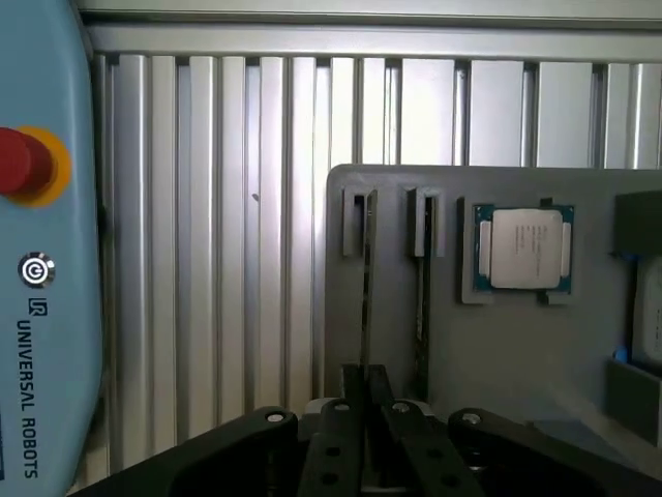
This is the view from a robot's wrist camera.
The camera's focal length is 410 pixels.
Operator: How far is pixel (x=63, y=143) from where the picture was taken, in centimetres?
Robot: 19.0cm
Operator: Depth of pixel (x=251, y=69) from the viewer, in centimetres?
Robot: 23.5cm
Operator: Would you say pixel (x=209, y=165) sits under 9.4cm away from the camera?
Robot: No
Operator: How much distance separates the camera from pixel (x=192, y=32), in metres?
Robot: 0.230m
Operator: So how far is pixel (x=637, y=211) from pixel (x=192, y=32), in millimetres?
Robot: 260mm
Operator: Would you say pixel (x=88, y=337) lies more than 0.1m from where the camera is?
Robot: Yes
